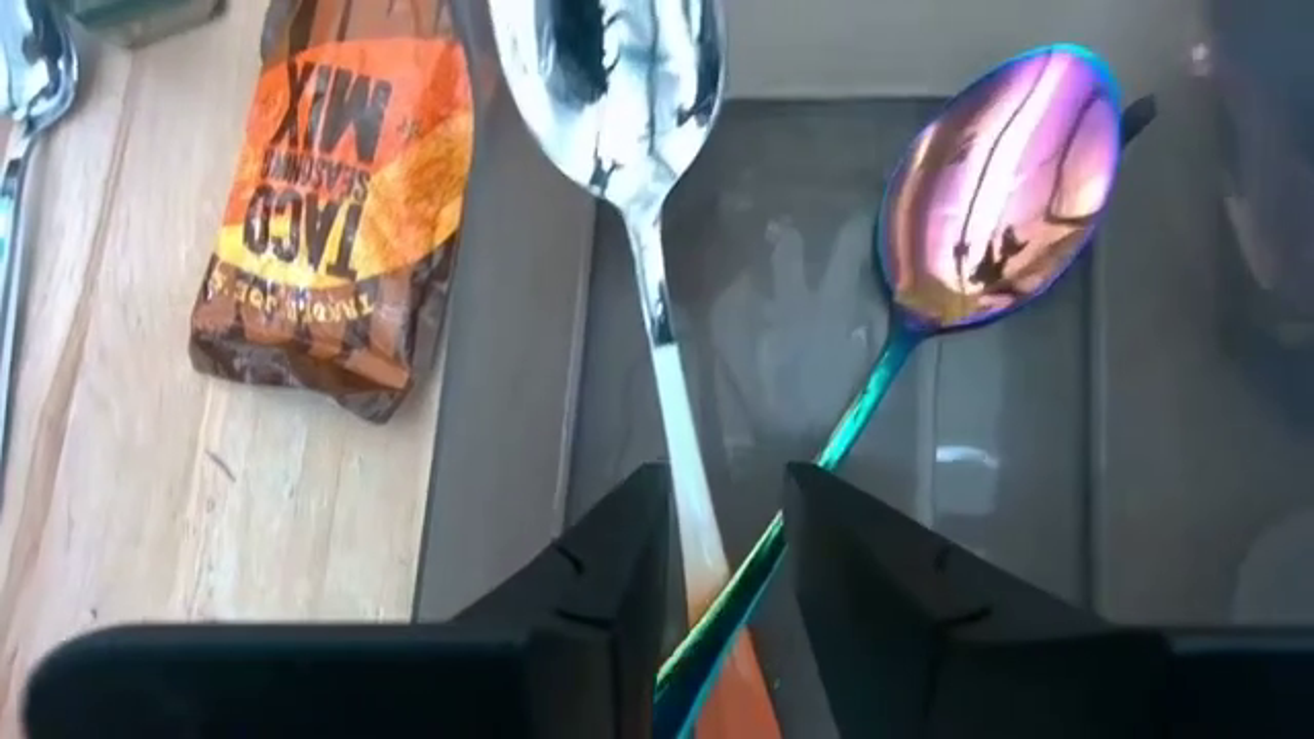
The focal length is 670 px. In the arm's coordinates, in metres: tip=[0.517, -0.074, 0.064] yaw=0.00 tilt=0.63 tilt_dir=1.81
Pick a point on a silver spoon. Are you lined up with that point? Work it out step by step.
Silver spoon: pixel (619, 124)
Where the gripper would land if lowered straight down: (742, 506)
Error right in the picture ≈ -0.017 m
Error up in the picture ≈ 0.065 m
Picture right, in the arm's axes = (cos(yaw), sin(yaw)) = (cos(0.00), sin(0.00)) = (1.000, 0.000)
Picture up, in the arm's axes = (-sin(yaw), cos(yaw)) = (0.000, 1.000)
Move = error right × picture right + error up × picture up = -0.017 × (1.000, 0.000) + 0.065 × (0.000, 1.000) = (-0.017, 0.065) m
New position = tip + move = (0.517, -0.074) + (-0.017, 0.065) = (0.500, -0.009) m
Distance to move = √((-0.017)² + 0.065²) = 0.067 m
Lined up (within 0.02 m)? 0.067 ≥ 0.02, so no
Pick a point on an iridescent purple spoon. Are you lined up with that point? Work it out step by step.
Iridescent purple spoon: pixel (1005, 173)
Where the gripper would land if lowered straight down: (742, 506)
Error right in the picture ≈ 0.057 m
Error up in the picture ≈ 0.065 m
Picture right, in the arm's axes = (cos(yaw), sin(yaw)) = (cos(0.00), sin(0.00)) = (1.000, 0.000)
Picture up, in the arm's axes = (-sin(yaw), cos(yaw)) = (0.000, 1.000)
Move = error right × picture right + error up × picture up = 0.057 × (1.000, 0.000) + 0.065 × (0.000, 1.000) = (0.057, 0.065) m
New position = tip + move = (0.517, -0.074) + (0.057, 0.065) = (0.574, -0.009) m
Distance to move = √(0.057² + 0.065²) = 0.086 m
Lined up (within 0.02 m)? 0.086 ≥ 0.02, so no
